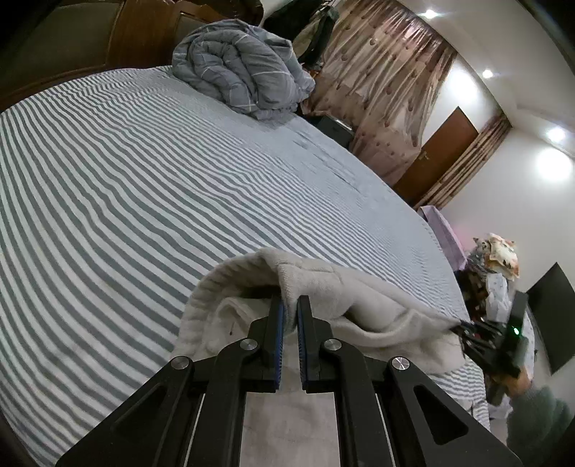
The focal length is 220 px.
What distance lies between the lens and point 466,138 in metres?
2.54

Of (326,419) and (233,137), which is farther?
(233,137)

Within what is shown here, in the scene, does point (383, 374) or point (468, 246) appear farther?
point (468, 246)

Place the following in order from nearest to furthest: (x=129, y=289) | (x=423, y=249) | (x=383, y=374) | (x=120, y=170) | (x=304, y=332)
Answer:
(x=383, y=374) → (x=304, y=332) → (x=129, y=289) → (x=120, y=170) → (x=423, y=249)

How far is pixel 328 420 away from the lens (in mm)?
160

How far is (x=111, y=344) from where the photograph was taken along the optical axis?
137mm

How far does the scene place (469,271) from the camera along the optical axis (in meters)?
1.73

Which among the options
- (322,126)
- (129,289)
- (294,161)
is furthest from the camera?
(322,126)

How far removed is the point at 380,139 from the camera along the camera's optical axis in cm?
292.4

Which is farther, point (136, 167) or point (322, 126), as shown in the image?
point (322, 126)

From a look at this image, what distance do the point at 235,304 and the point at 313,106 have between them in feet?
11.22

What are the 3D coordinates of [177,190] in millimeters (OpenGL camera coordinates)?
(-163, 79, -294)

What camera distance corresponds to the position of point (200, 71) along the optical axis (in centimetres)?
59.0

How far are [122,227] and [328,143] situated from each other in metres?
1.10

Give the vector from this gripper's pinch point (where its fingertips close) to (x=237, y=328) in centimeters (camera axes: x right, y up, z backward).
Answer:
(-3.9, -2.9, -2.7)

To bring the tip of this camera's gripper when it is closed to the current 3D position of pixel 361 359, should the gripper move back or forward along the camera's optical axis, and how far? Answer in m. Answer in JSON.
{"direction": "back", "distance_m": 0.063}

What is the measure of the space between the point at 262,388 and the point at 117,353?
168mm

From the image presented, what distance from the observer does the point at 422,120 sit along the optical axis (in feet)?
8.54

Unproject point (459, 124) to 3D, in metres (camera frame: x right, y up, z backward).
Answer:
(2.808, 1.979, -2.456)

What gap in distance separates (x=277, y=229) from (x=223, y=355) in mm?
302

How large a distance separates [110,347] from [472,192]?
416.2cm

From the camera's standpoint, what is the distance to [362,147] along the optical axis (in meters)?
3.07

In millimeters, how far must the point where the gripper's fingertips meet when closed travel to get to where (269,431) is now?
129

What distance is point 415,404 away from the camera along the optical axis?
0.04 metres

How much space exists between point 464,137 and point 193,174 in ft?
13.72

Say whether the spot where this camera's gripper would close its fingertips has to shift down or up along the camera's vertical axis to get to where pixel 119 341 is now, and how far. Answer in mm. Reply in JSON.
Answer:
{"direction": "down", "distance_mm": 53}

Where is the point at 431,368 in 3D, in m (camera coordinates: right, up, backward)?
(0.189, -0.165, -0.217)
